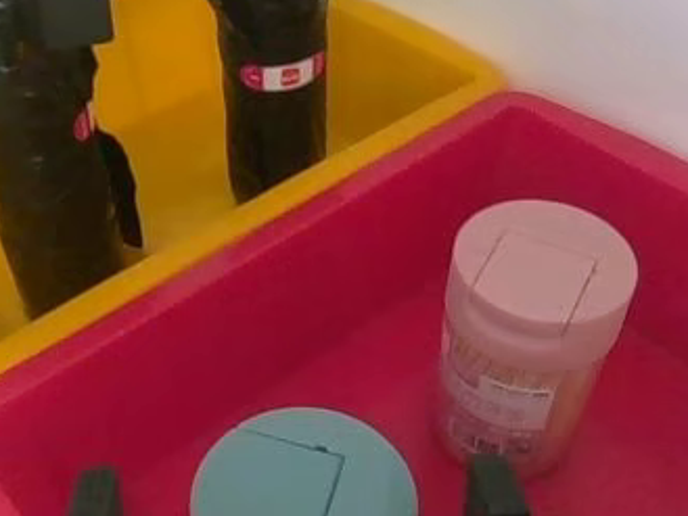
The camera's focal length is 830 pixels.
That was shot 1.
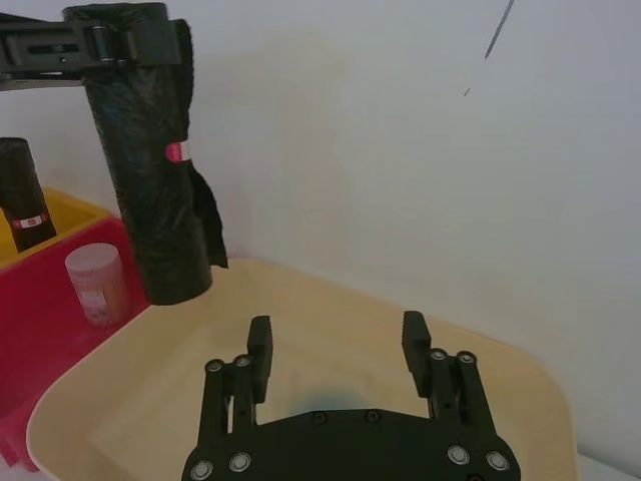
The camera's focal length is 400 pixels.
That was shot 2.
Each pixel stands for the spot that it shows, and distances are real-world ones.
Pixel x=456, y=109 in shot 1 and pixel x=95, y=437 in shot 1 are 17 centimeters apart.
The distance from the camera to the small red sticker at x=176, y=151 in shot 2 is 21 centimeters.
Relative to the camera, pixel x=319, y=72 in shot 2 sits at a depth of 31 centimeters.
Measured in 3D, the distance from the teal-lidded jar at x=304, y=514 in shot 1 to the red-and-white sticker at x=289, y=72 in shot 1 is 19 centimeters.
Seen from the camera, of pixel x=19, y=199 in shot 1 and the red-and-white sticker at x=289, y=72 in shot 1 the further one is the red-and-white sticker at x=289, y=72 in shot 1.
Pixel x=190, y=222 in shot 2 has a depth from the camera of 23 centimeters.
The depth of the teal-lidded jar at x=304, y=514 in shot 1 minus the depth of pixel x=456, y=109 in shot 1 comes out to -14 centimeters.
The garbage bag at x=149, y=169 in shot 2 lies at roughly 20 centimeters from the camera.
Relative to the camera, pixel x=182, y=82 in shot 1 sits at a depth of 42 centimeters.
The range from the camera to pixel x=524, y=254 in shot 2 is 30 centimeters.
